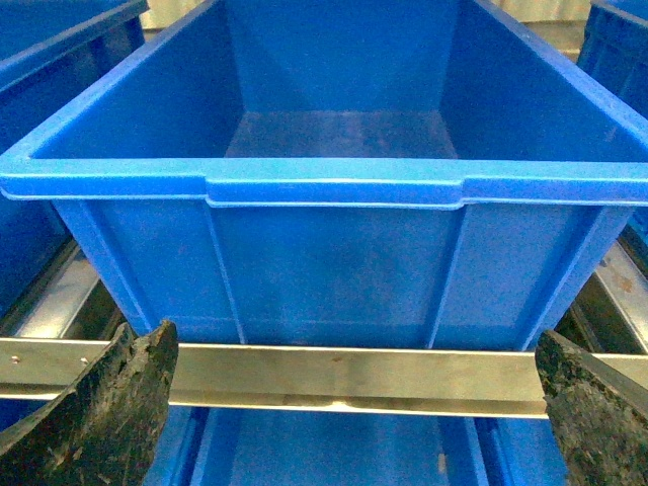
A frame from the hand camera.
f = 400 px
**Say which is nearer to the lens: the spot at [101, 56] or the spot at [354, 257].**
The spot at [354, 257] is closer to the camera.

**What's the z-distance of the spot at [54, 412] from the camera? Use cm.**
6.8 cm from the camera.

**Find the difference in distance from the camera, the spot at [84, 58] versus the spot at [190, 250]. Use cm.**
by 23.7 cm

**Is the spot at [430, 381] or is the spot at [175, 203] the farther one from the camera?**
The farther one is the spot at [430, 381].

**What's the distance between the spot at [54, 412] and the spot at [175, 203]? Use cm.**
~15.1 cm

